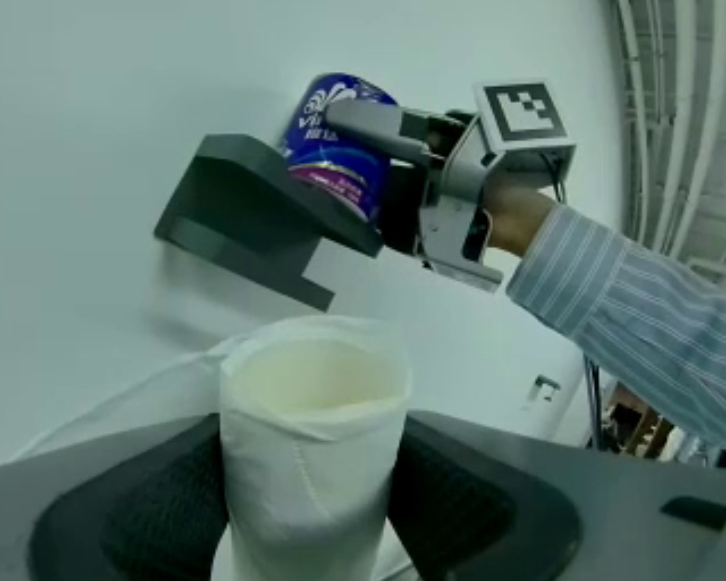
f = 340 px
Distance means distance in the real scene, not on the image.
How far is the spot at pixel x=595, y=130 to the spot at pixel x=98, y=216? around 166.4 cm
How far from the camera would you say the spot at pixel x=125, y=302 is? around 25.2 cm
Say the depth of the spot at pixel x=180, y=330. around 29.9 cm
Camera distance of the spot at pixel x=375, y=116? around 23.3 cm
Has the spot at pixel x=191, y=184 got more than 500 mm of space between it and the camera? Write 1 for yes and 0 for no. 0
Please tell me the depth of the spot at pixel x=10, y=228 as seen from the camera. around 16.7 cm
